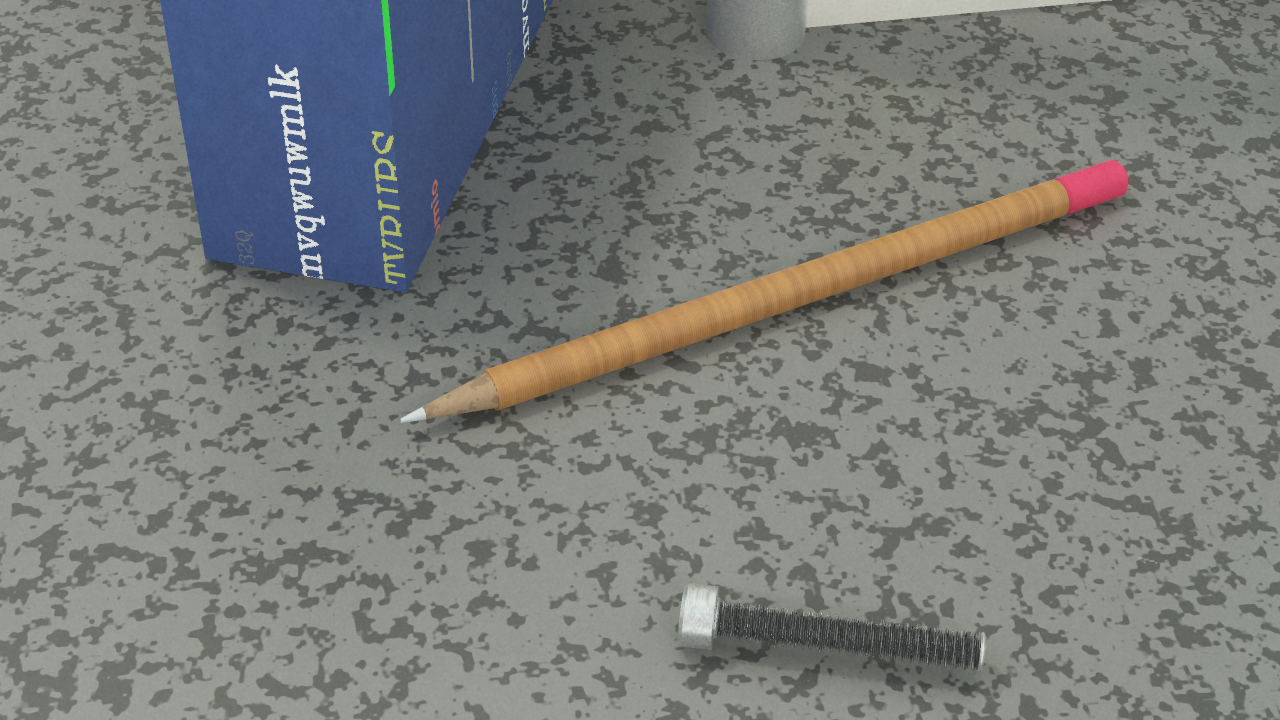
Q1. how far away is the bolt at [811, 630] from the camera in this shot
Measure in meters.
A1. 0.281 m or so.

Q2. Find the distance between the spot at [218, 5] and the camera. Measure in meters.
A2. 0.311 m.

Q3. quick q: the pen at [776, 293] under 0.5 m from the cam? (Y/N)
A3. Y

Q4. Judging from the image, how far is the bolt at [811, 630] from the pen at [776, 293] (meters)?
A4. It's about 0.075 m.

